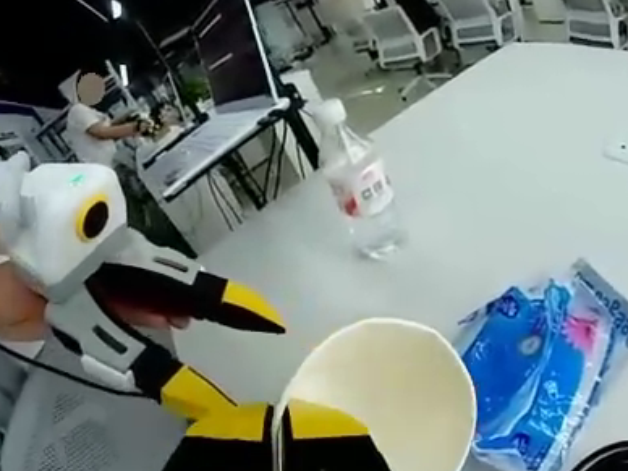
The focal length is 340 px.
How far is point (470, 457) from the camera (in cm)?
16.4
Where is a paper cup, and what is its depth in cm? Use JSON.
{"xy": [392, 373], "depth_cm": 11.0}
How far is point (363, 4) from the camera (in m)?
4.100
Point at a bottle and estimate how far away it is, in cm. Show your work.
Pixel: (353, 169)
Endpoints: (330, 189), (382, 166)
Size in the image = √((382 - 330)² + (189 - 166)²) = 57 px
Real size ≈ 5.5 cm
Distance = focal length × real size / size in the image = 340 × 5.5 / 57 = 32.8 cm
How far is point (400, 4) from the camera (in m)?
2.225
